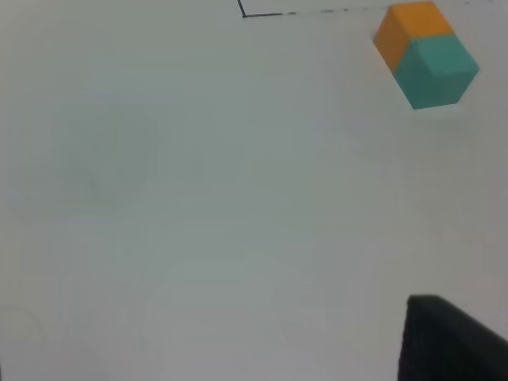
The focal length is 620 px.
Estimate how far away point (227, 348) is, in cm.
35.5
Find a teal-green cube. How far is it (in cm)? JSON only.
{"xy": [437, 69], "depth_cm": 46.1}
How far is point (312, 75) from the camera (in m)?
0.498
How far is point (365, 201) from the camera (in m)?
0.428
